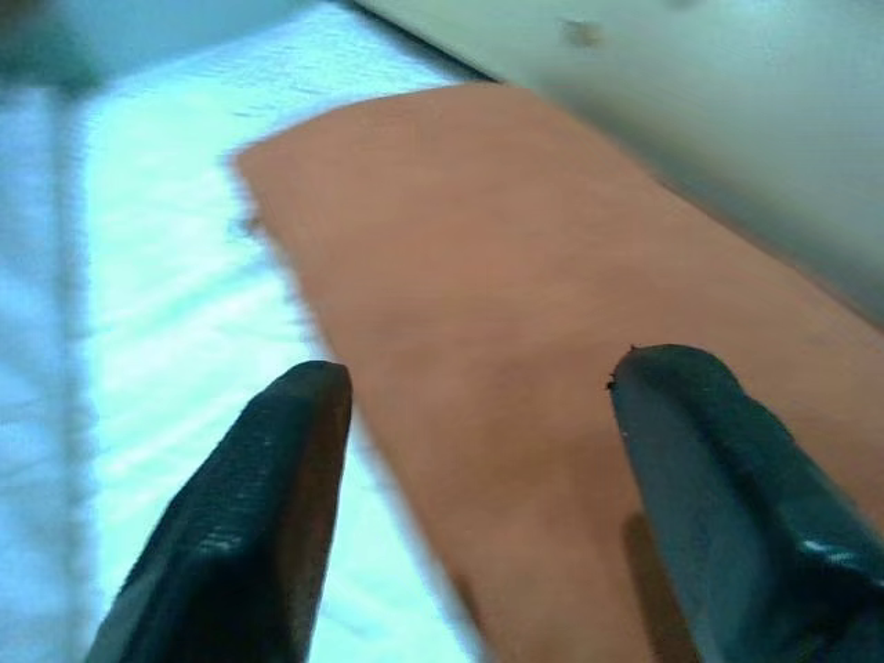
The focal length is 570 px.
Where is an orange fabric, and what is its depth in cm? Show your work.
Pixel: (484, 252)
Endpoints: (378, 445), (753, 247)
Size in the image = sqrt((753 - 378)**2 + (445 - 247)**2) = 424 px
Actual size ~ 18.5 cm
Depth = focal length * actual size / size in the image = 570 * 18.5 / 424 = 24.9 cm
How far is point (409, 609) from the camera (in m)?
0.255
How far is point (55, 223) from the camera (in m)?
0.486
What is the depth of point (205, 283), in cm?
42.3
